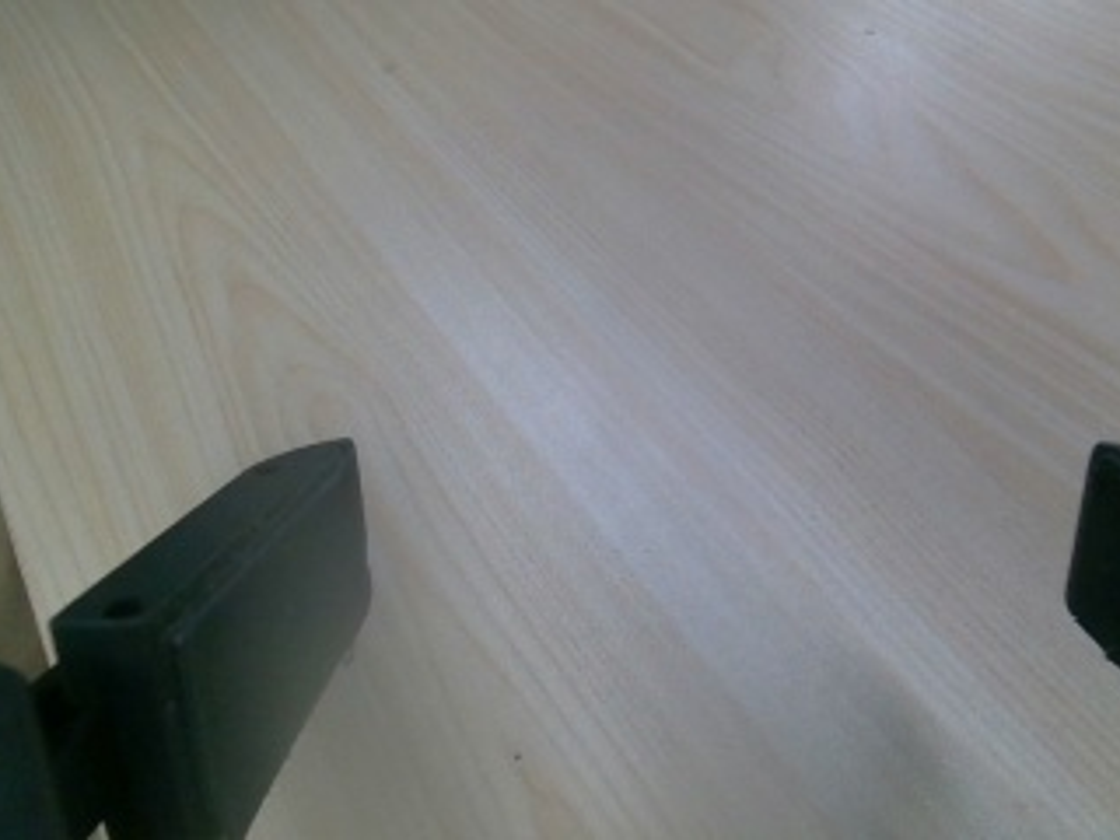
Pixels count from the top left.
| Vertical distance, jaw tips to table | 5.0 centimetres |
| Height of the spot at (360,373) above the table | 0.0 centimetres |
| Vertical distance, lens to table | 15.0 centimetres |
